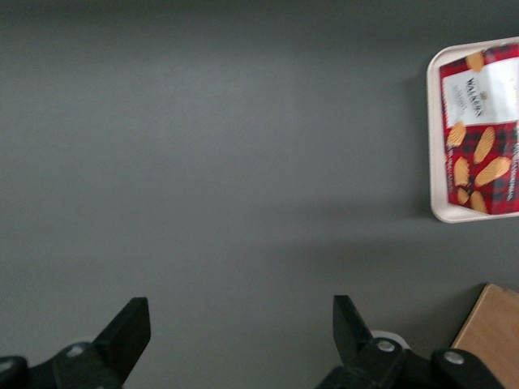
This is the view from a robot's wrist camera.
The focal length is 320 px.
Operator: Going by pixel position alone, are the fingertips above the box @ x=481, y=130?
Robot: no
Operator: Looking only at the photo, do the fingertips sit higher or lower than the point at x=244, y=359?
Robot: higher
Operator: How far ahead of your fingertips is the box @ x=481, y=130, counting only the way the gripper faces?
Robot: approx. 0.268 meters
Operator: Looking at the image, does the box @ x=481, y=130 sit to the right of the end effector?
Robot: yes
